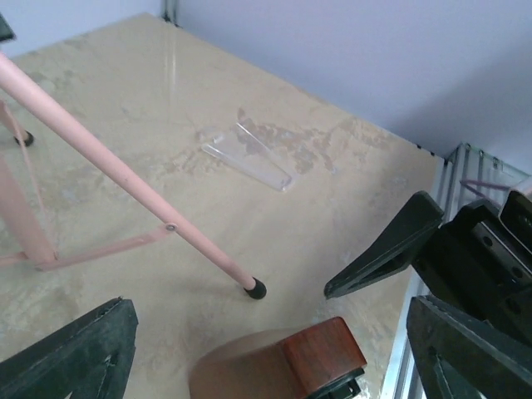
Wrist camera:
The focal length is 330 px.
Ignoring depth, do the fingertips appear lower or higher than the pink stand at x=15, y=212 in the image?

Lower.

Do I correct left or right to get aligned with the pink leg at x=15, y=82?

Left.

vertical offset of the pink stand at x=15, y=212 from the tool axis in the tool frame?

1.4 inches down.

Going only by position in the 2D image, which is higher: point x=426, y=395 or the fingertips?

The fingertips.

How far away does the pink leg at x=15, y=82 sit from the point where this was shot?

6.2 inches.

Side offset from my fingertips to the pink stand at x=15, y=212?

7.3 inches to the left.

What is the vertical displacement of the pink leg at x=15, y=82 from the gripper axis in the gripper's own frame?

2.2 inches up.

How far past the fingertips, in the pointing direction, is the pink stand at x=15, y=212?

5.2 inches.

